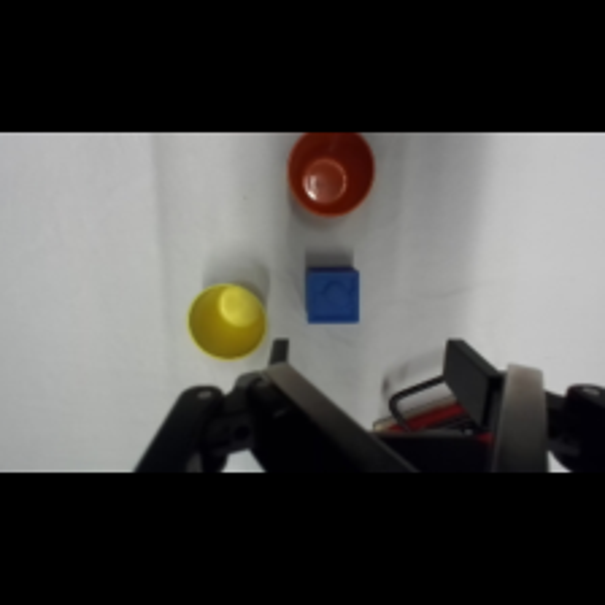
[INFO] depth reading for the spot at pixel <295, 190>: 32.5 centimetres
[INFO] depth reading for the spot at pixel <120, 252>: 39.0 centimetres
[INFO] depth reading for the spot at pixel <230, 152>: 36.9 centimetres
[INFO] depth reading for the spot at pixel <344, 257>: 39.7 centimetres
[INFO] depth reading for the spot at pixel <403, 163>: 37.6 centimetres
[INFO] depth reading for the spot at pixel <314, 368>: 42.7 centimetres
